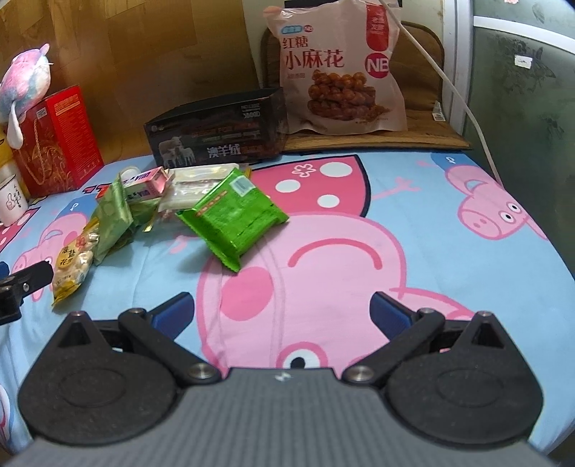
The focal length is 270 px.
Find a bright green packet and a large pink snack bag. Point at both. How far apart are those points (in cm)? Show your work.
Bright green packet: pixel (234, 214), depth ≈ 22.6 cm
Large pink snack bag: pixel (340, 88), depth ≈ 36.5 cm
Offset across the image ≈ 24.5 cm
Depth offset = 36.5 − 22.6 = 13.9 cm
Total distance = √(offset across the image² + depth offset²) = √(24.5² + 13.9²) = 28.2 cm
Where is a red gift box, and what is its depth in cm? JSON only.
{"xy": [58, 156], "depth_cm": 36.4}
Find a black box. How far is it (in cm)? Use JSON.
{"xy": [242, 127], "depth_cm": 33.8}
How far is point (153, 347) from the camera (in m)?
0.064
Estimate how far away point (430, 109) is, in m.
0.464
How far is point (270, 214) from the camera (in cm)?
24.1
